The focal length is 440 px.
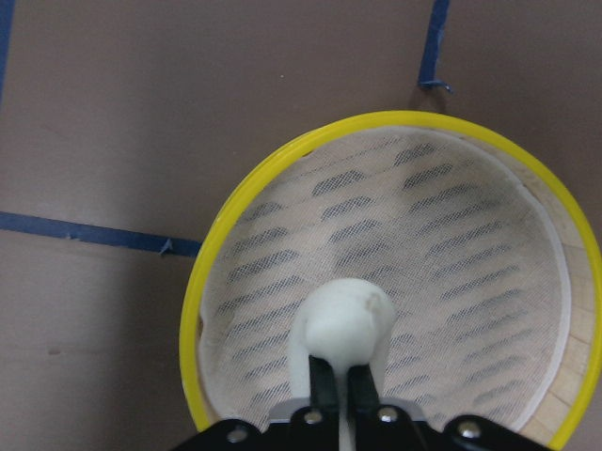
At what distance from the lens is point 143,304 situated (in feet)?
0.755

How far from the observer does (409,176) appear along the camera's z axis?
22.1 cm

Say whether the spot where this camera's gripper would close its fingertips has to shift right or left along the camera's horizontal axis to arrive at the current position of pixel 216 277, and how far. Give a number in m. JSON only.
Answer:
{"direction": "left", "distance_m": 0.055}

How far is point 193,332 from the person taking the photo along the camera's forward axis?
0.199m

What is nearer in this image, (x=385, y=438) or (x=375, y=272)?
(x=385, y=438)

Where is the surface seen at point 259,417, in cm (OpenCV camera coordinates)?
(-2.3, 9.7, 22.1)

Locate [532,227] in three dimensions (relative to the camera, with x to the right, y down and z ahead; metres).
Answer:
(0.124, 0.000, 0.235)

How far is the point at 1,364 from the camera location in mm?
224

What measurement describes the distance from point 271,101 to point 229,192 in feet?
0.171

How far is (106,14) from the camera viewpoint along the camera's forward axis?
214 mm

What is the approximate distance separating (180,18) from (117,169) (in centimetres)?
8.2

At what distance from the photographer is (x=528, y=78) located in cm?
24.6

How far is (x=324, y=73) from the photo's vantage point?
0.756ft

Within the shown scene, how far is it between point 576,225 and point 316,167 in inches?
5.29

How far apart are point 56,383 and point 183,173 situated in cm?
13.0

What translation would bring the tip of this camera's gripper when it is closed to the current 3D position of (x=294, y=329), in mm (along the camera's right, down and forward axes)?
(-16, -15, 21)

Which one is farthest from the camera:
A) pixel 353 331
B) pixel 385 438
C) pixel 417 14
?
pixel 417 14

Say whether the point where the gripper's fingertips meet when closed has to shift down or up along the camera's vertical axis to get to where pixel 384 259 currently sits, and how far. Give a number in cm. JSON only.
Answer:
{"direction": "up", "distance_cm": 4.0}

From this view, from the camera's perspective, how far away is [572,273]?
0.765 feet

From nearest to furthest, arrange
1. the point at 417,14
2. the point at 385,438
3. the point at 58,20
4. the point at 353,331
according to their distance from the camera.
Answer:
the point at 385,438 < the point at 353,331 < the point at 58,20 < the point at 417,14

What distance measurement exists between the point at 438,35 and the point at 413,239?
11.2cm

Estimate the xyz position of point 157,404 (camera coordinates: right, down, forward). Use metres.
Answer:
(-0.079, 0.096, 0.237)

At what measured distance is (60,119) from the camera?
0.216 meters

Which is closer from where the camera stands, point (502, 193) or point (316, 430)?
point (316, 430)

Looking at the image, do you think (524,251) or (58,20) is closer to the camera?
(58,20)

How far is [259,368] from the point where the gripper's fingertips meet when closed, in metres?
0.069

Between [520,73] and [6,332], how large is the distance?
30.9 centimetres
